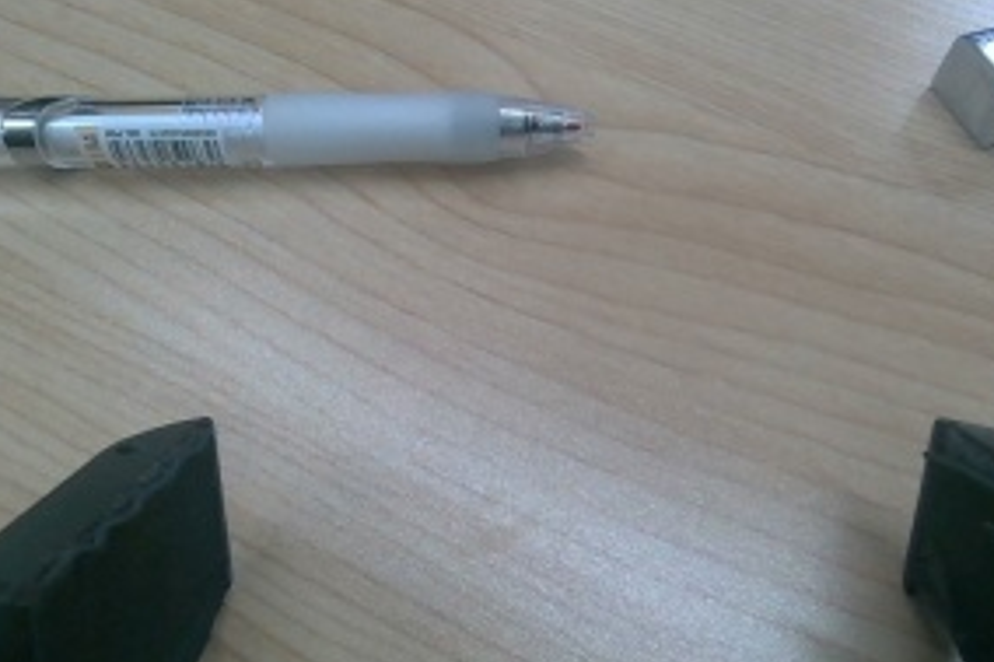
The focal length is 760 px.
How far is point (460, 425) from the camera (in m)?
0.109
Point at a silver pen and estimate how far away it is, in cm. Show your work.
Location: (323, 127)
Edges: (174, 100), (175, 167)
Apparent size = √((175 − 174)² + (167 − 100)²) = 67 px
True size ≈ 1.1 cm
Depth = focal length × true size ÷ apparent size = 760 × 1.1 ÷ 67 = 12.5 cm
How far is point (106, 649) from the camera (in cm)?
6.2
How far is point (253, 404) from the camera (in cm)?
11.0
